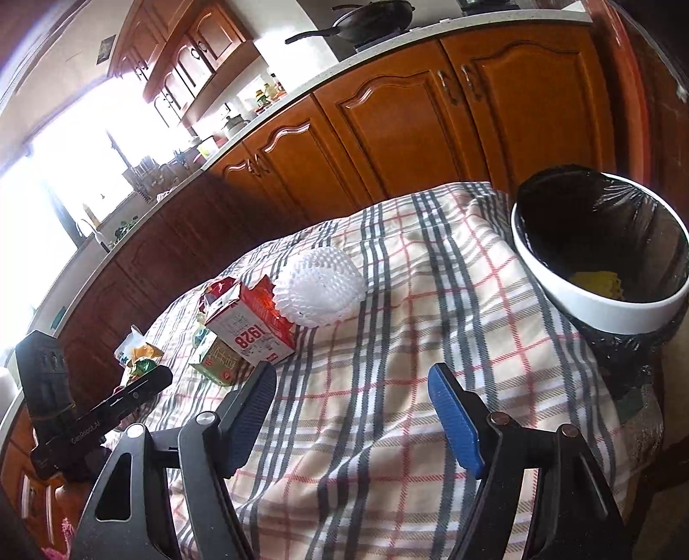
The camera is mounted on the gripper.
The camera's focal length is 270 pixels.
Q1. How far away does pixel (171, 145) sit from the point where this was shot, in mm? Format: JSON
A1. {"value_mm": 1365}

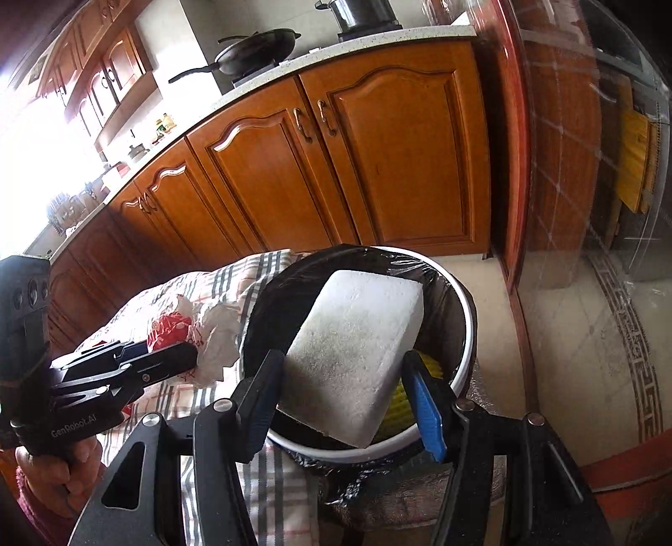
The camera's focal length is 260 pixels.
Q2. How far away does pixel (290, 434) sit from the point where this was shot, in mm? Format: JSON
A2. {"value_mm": 163}

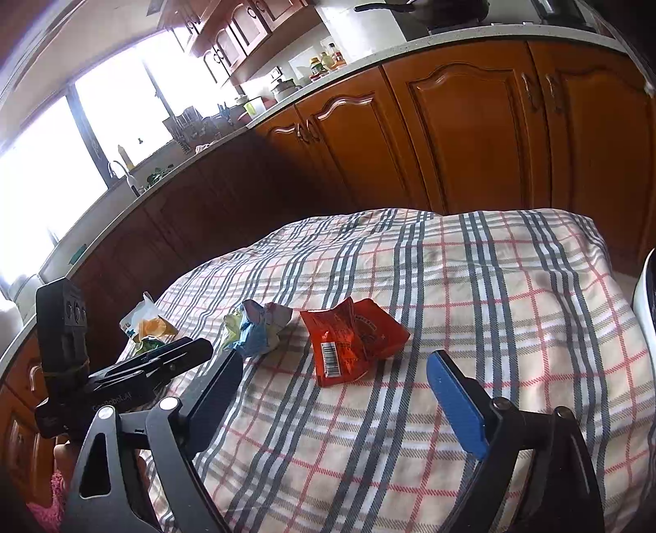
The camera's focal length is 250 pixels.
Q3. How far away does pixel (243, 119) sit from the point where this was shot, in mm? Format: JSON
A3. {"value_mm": 1307}

